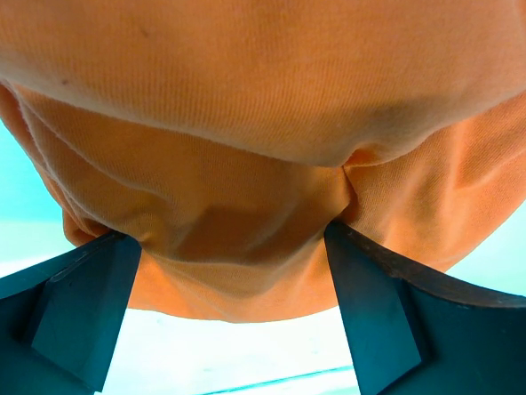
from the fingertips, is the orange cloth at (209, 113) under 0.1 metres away yes
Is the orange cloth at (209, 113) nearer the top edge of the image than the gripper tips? yes
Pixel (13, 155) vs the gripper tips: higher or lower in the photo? higher
